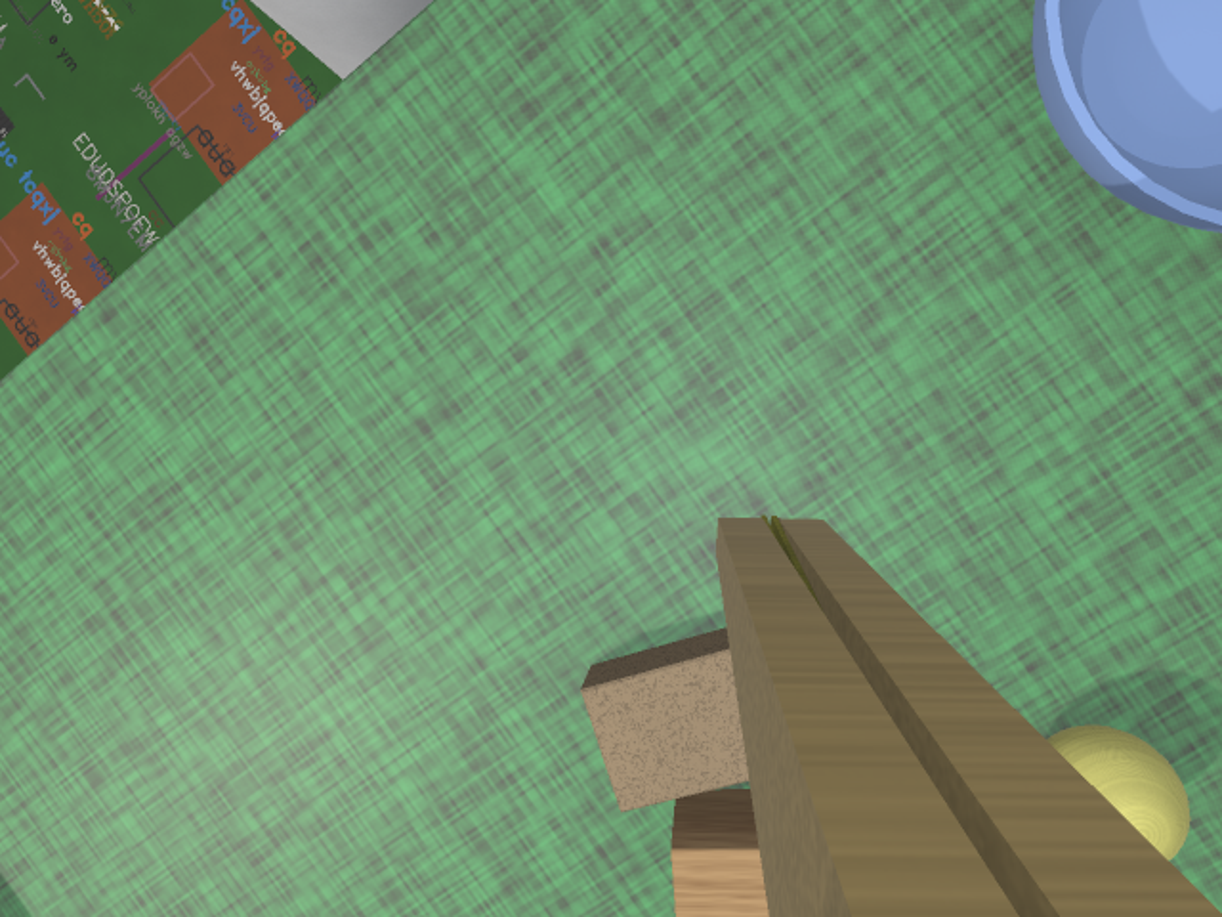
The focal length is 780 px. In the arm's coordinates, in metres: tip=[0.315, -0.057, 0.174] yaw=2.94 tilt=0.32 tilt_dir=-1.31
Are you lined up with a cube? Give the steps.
Cube: at (716, 856)
Going straight down, the gripper lands at: (736, 457)
Offset right in the image ≈ -0.003 m
Offset up in the image ≈ -0.114 m
Image right, in the arm's axes = (cos(yaw), sin(yaw)) = (cos(2.94), sin(2.94)) = (-0.980, 0.200)
Image up, in the arm's axes = (-sin(yaw), cos(yaw)) = (-0.200, -0.980)
Move = offset right × image right + offset up × image up = -0.003 × (-0.980, 0.200) + (-0.114) × (-0.200, -0.980) = (0.026, 0.111) m
Target = tip + move = (0.315, -0.057) + (0.026, 0.111) = (0.341, 0.054) m
Distance to move = √(0.026² + 0.111²) = 0.114 m
Lined up (within 0.02 m)? 0.114 ≥ 0.02, so no
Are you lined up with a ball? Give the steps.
Ball: at (1131, 782)
Going straight down, the gripper lands at: (736, 457)
Offset right in the image ≈ 0.106 m
Offset up in the image ≈ -0.081 m
Image right, in the arm's axes = (cos(yaw), sin(yaw)) = (cos(2.94), sin(2.94)) = (-0.980, 0.200)
Image up, in the arm's axes = (-sin(yaw), cos(yaw)) = (-0.200, -0.980)
Move = offset right × image right + offset up × image up = 0.106 × (-0.980, 0.200) + (-0.081) × (-0.200, -0.980) = (-0.088, 0.101) m
Target = tip + move = (0.315, -0.057) + (-0.088, 0.101) = (0.227, 0.044) m
Distance to move = √((-0.088)² + 0.101²) = 0.134 m
Lined up (within 0.02 m)? 0.134 ≥ 0.02, so no
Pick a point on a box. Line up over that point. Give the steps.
Box: at (667, 721)
Going straight down, the gripper lands at: (736, 457)
Offset right in the image ≈ -0.019 m
Offset up in the image ≈ -0.080 m
Image right, in the arm's axes = (cos(yaw), sin(yaw)) = (cos(2.94), sin(2.94)) = (-0.980, 0.200)
Image up, in the arm's axes = (-sin(yaw), cos(yaw)) = (-0.200, -0.980)
Move = offset right × image right + offset up × image up = -0.019 × (-0.980, 0.200) + (-0.080) × (-0.200, -0.980) = (0.035, 0.075) m
Target = tip + move = (0.315, -0.057) + (0.035, 0.075) = (0.350, 0.018) m
Distance to move = √(0.035² + 0.075²) = 0.083 m
Lined up before moving (within 0.02 m)? 0.083 ≥ 0.02, so no
